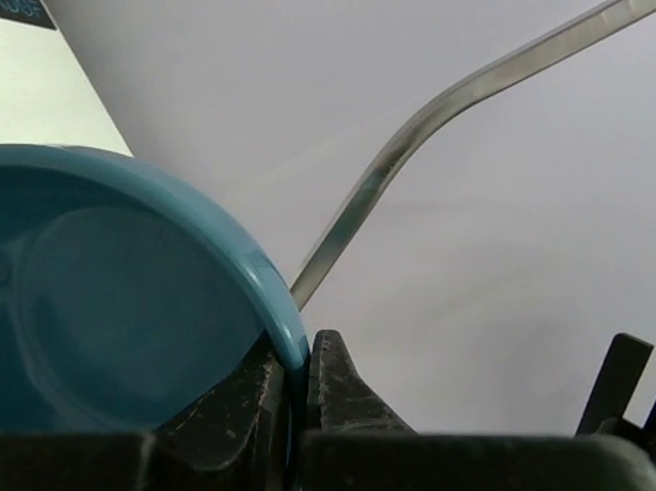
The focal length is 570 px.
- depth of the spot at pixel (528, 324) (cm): 59.5
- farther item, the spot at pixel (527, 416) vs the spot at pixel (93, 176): spot at pixel (527, 416)
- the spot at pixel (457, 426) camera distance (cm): 63.0
